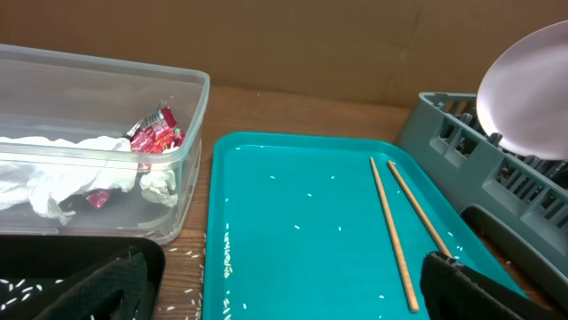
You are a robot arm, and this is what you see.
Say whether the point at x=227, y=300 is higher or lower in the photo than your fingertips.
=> In the photo, the point at x=227, y=300 appears lower than the fingertips.
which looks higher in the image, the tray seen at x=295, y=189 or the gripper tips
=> In the image, the tray seen at x=295, y=189 appears higher than the gripper tips.
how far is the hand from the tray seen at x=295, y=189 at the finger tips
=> I'd put it at 10.6 in.
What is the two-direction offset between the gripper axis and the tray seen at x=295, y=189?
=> Move the gripper 0.5 in right and 4.8 in down.
